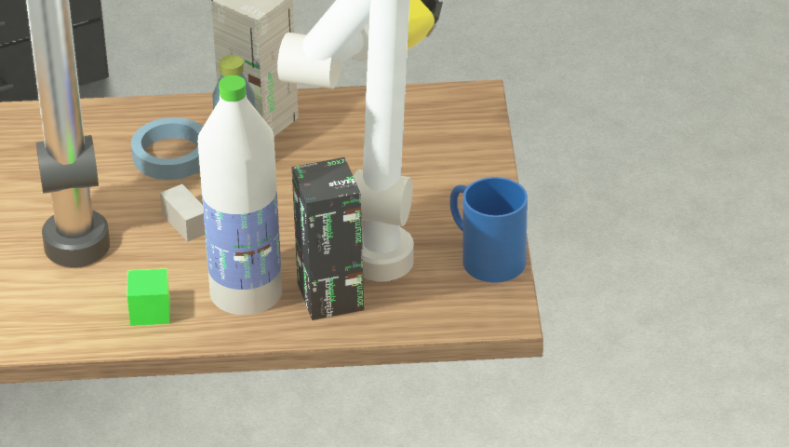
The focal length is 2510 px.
Prompt: Is the mug seen at (492, 227) nearer the camera than point (620, 104), or is it the reverse? Use a full sentence.
Response: Checking the mug seen at (492, 227) against point (620, 104), the one with less depth is the mug seen at (492, 227).

Prompt: Range to the bottle seen at (240, 204) in meters? Use a full sentence.
Response: The bottle seen at (240, 204) has a depth from the camera of 2.91 m.

Prompt: Depth estimate for the block seen at (148, 297), please. (in meters) Use a full sentence.
Response: Judging by eye, the block seen at (148, 297) is 2.98 m from the camera.

Prompt: Which is nearer in depth, point (288, 375) or point (266, 294)? Use a full sentence.
Response: Looking at point (288, 375) and point (266, 294), the camera sits closer to point (266, 294).

Prompt: closer one? point (474, 271) / point (292, 420)
Use a full sentence.
Response: Comparing point (474, 271) and point (292, 420), the smaller distance from the camera belongs to point (474, 271).

Prompt: Checking: how far is point (74, 229) from my camera right now in meters? Use a full sentence.
Response: Relative to the camera, point (74, 229) sits at a depth of 3.07 m.

